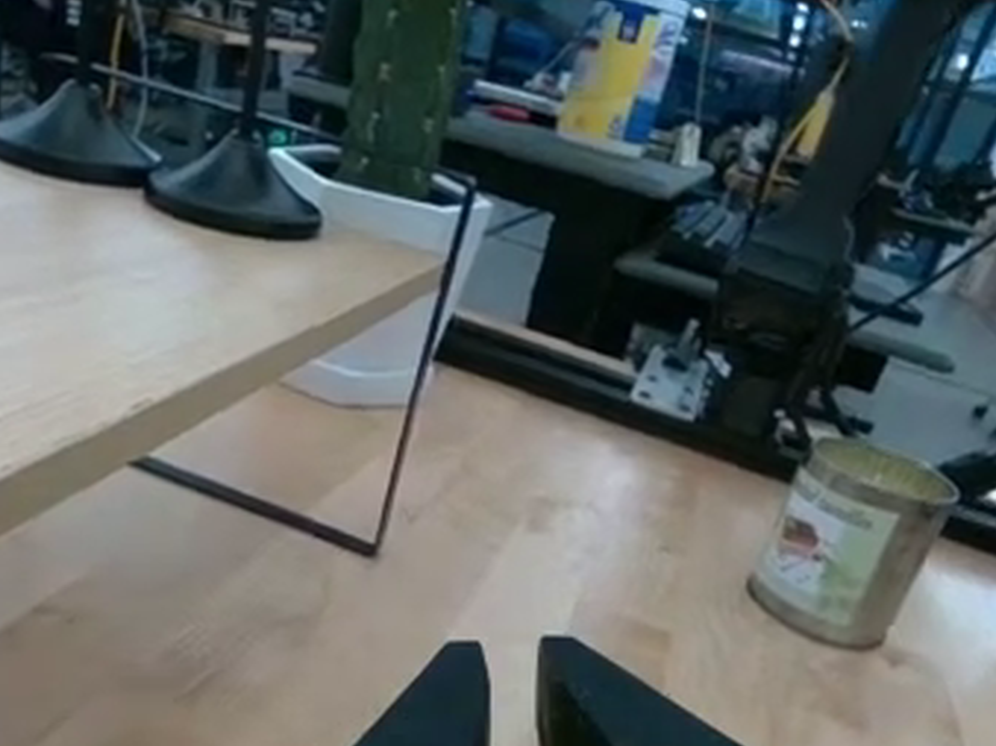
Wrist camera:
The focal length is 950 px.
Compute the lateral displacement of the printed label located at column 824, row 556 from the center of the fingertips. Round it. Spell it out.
twenty centimetres right

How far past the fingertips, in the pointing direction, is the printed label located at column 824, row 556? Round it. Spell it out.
thirty-five centimetres

